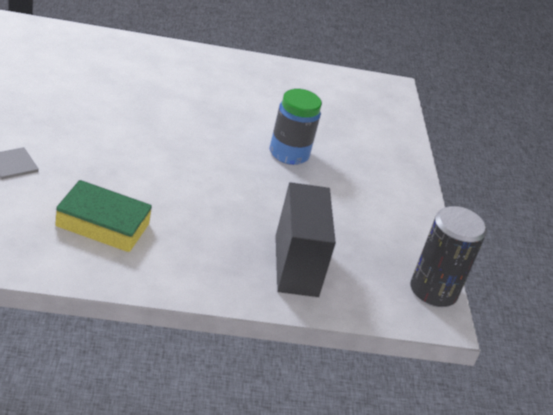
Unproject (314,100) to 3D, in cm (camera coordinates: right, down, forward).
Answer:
(5.5, -15.4, 137.0)

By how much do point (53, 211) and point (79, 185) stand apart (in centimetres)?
4.8

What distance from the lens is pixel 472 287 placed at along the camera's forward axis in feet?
8.506

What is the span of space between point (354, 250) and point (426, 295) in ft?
0.403

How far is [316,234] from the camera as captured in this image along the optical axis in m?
1.146

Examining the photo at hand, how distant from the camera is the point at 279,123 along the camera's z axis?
137.6cm

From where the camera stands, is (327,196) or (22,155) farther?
(22,155)

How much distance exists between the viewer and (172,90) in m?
1.506

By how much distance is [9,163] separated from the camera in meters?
1.277

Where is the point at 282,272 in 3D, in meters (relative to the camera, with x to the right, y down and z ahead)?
(0.008, 0.080, 1.170)

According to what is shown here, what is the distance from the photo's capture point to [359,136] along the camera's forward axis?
4.949 feet

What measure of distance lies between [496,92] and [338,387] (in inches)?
65.15

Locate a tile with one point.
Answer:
(16, 163)

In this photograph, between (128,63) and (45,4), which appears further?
(45,4)

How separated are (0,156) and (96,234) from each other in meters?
0.202

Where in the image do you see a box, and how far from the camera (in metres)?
[304,239], 1.138 metres

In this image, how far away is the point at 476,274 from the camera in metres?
2.639

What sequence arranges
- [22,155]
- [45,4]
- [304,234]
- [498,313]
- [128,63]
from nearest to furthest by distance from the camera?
[304,234] < [22,155] < [128,63] < [498,313] < [45,4]

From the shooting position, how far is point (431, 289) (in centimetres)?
120.8
